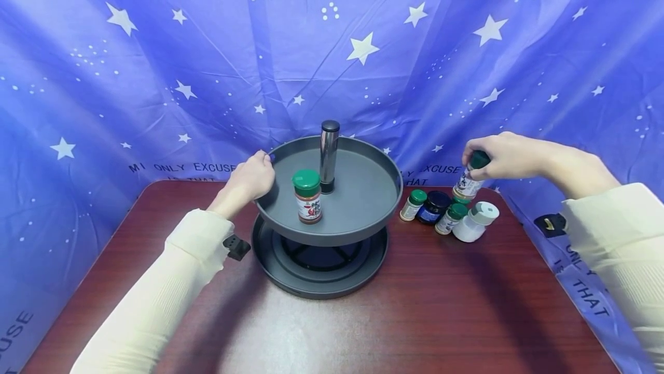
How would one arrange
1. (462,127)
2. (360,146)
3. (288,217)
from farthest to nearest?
(462,127) → (360,146) → (288,217)

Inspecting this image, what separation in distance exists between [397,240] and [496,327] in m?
0.25

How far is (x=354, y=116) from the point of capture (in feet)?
1.61

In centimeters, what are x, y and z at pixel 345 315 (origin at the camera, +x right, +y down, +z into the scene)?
(4.1, 27.4, 46.8)

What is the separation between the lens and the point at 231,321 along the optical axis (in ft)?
1.47

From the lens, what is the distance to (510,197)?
0.67 m

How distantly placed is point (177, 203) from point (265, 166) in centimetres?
34.4

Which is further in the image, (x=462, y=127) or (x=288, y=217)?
(x=462, y=127)

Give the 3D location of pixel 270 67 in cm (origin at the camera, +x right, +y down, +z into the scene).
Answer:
(-9.0, -22.2, 41.0)

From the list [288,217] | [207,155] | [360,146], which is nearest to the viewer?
[288,217]

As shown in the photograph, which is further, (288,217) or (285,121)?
(285,121)

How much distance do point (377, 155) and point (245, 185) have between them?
249 mm

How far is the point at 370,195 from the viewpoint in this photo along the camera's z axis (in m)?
0.42

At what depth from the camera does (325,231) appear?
1.188 feet

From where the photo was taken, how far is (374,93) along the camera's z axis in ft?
1.50

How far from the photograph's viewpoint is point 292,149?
0.49m

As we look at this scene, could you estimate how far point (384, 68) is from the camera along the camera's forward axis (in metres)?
0.42

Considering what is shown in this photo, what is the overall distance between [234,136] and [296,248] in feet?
1.04

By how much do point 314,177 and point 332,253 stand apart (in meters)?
0.28

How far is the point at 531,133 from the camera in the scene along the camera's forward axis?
1.900 ft

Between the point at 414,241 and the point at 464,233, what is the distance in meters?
0.12

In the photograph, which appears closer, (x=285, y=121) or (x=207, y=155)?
(x=285, y=121)

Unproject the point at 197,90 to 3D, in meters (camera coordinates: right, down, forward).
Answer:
(-0.241, -0.204, 0.466)
